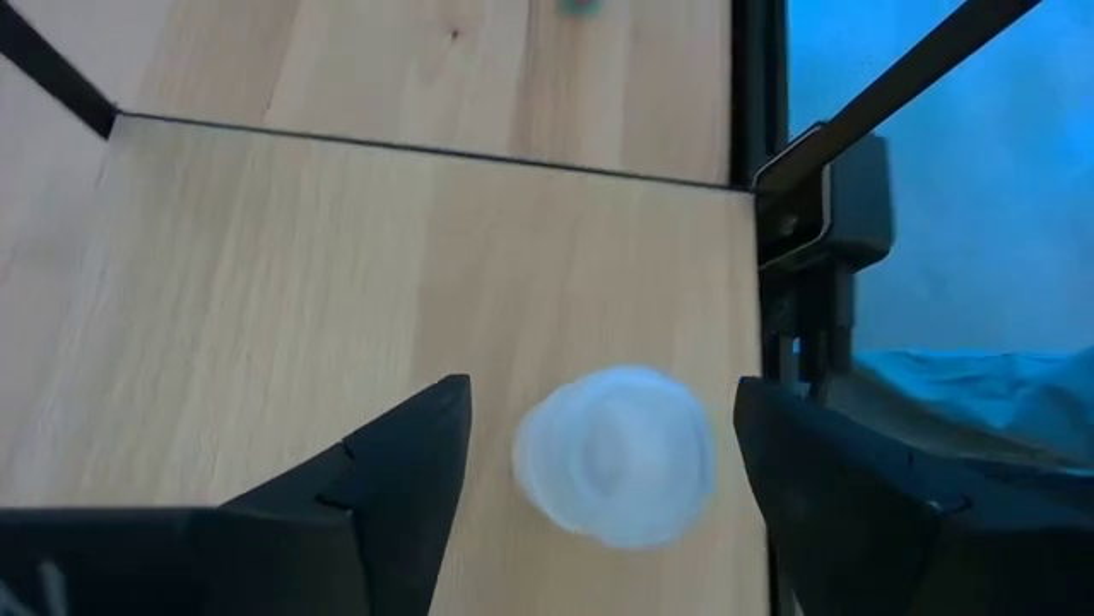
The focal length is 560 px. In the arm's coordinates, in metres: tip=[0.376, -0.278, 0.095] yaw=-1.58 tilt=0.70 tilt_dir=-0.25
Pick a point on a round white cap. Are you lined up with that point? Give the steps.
Round white cap: at (617, 454)
Going straight down, the gripper lands at: (603, 409)
Offset right in the image ≈ -0.001 m
Offset up in the image ≈ -0.010 m
Image right, in the arm's axes = (cos(yaw), sin(yaw)) = (cos(-1.58), sin(-1.58)) = (-0.009, -1.000)
Image up, in the arm's axes = (-sin(yaw), cos(yaw)) = (1.000, -0.009)
Move = offset right * image right + offset up * image up = -0.001 * (-0.009, -1.000) + (-0.010) * (1.000, -0.009) = (-0.010, 0.001) m
Target = tip + move = (0.376, -0.278) + (-0.010, 0.001) = (0.366, -0.277) m
Distance to move = sqrt((-0.010)^2 + 0.001^2) = 0.010 m
Lined up (within 0.02 m)? 0.010 < 0.02, so yes
